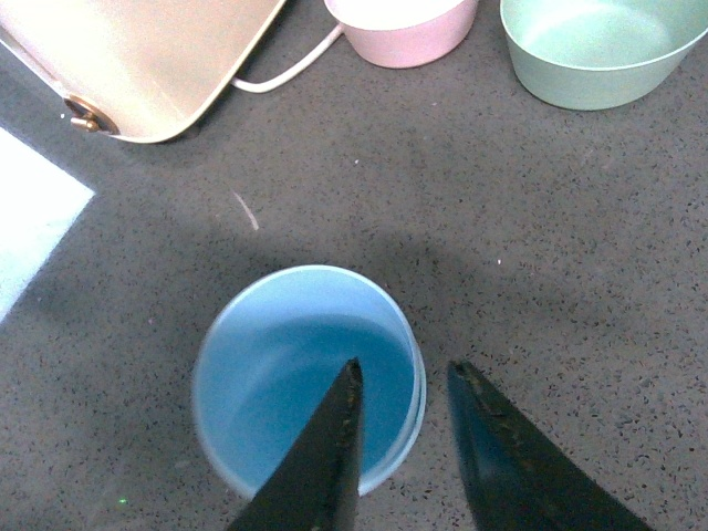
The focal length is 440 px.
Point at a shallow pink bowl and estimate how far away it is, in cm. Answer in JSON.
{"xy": [416, 44], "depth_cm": 30.1}
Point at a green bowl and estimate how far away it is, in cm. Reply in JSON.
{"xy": [583, 54], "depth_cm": 29.1}
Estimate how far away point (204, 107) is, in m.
0.329
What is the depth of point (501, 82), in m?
0.302
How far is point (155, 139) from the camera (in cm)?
32.6
